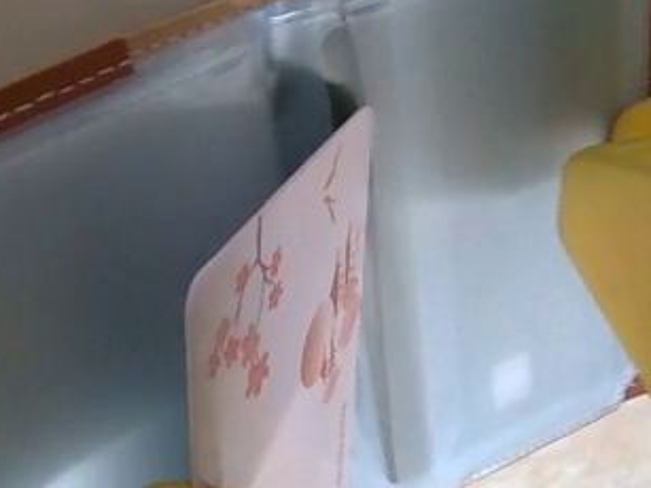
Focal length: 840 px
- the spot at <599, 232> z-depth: 4.9in
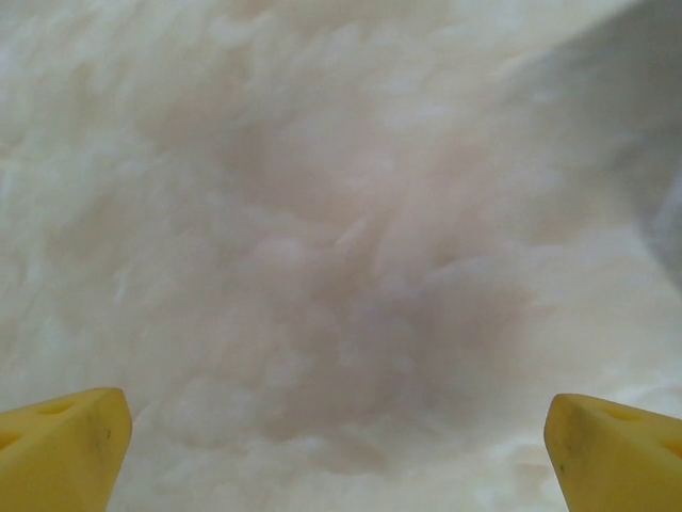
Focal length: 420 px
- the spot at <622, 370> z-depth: 5.4in
